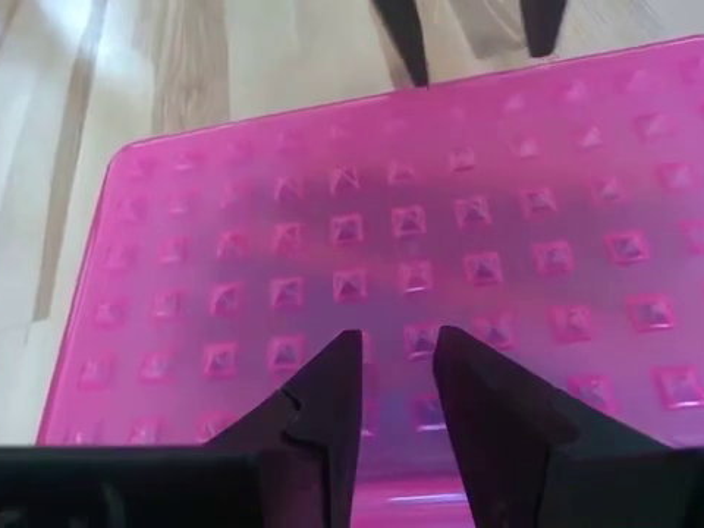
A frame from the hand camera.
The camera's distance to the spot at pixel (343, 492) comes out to 7.6 cm.
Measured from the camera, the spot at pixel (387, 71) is 21.5 cm away.
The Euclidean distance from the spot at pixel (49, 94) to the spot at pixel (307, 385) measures 26.1 cm.
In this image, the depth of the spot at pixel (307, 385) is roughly 7.7 cm.
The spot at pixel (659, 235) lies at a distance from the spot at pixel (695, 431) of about 4.3 cm.
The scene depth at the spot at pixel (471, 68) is 20.6 cm.
